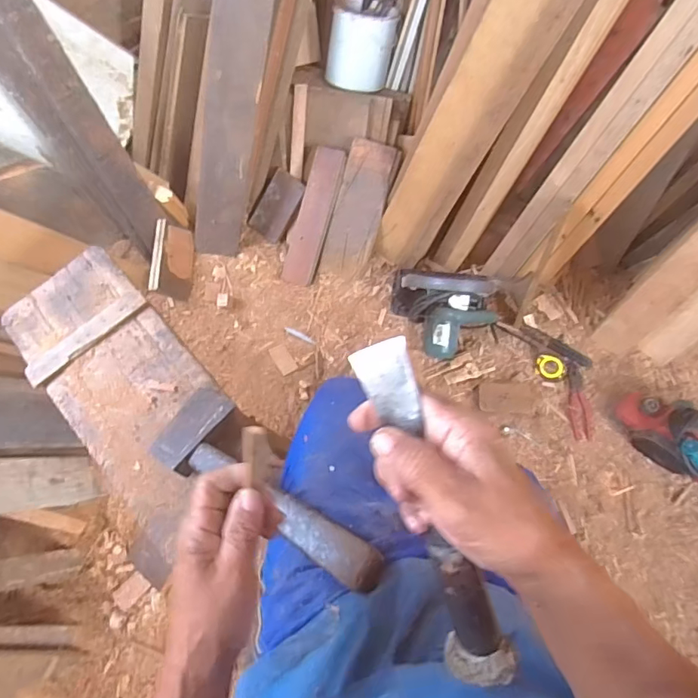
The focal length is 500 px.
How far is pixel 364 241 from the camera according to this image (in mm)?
1369

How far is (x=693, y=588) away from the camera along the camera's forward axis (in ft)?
4.03

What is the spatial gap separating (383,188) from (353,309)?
1.103 ft

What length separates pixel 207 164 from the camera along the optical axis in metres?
1.18

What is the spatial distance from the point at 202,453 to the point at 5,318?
400 mm

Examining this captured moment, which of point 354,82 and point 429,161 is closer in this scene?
point 429,161

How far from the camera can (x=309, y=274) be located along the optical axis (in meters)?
1.37

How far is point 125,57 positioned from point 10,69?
36.2 cm

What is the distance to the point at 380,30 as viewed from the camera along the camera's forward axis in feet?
3.95

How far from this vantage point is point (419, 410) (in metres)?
0.34

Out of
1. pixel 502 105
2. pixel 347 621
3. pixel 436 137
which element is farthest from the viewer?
pixel 436 137

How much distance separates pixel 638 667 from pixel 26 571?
104.0cm

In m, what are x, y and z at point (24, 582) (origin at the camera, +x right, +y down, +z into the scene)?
(-0.617, 0.434, 0.951)

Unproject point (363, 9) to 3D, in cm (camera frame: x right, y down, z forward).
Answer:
(3.4, -91.8, 128.0)

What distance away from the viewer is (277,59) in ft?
3.59

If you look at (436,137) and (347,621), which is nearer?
(347,621)

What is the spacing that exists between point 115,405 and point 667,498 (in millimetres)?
1248

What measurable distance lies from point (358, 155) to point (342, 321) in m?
0.44

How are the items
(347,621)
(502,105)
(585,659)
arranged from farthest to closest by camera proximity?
1. (502,105)
2. (347,621)
3. (585,659)

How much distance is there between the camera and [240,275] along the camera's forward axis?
4.502 ft

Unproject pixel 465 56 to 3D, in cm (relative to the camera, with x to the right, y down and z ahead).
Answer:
(22.9, -59.1, 97.7)

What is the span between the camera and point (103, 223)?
1241 millimetres
